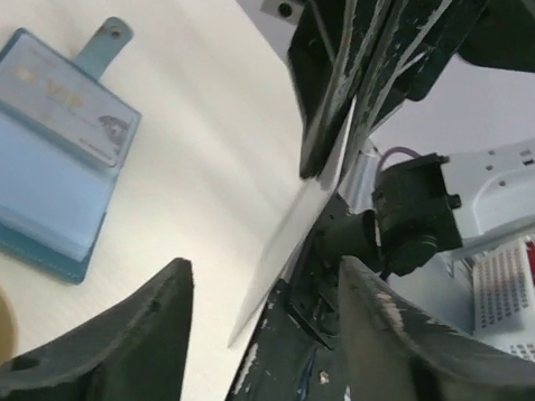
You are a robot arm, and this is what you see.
Which border of the image, right or left, is nearer to the silvery credit card near [37, 83]?
a) right
b) left

b)

If we cropped this photo down to only its left half, would the silvery credit card near [37, 83] still be in it?
a) yes
b) no

a)

